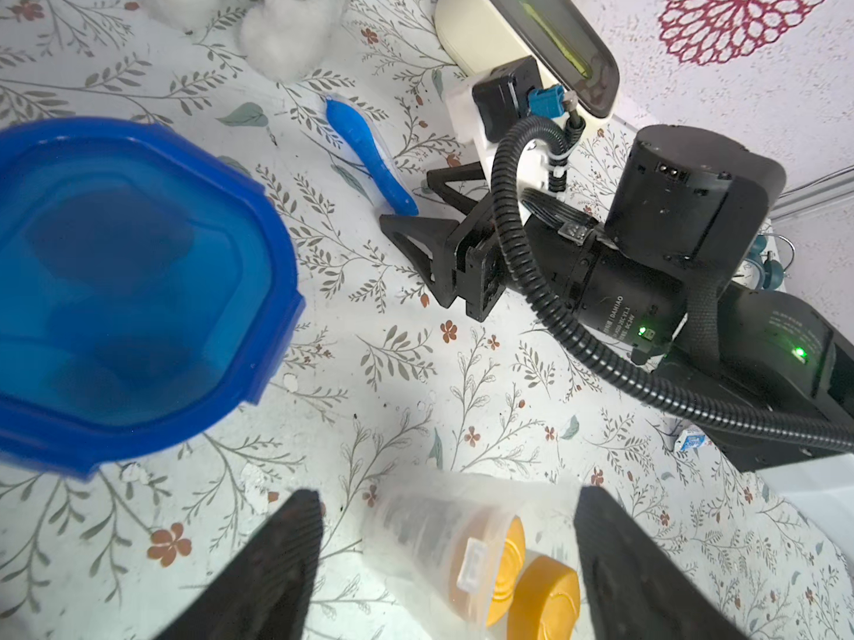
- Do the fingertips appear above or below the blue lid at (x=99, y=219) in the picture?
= Below.
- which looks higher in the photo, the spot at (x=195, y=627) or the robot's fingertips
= The robot's fingertips.
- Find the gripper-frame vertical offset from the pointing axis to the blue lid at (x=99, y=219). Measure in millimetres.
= up: 54
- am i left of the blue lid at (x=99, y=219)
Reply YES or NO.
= NO.
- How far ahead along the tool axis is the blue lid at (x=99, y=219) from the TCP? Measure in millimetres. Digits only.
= 46
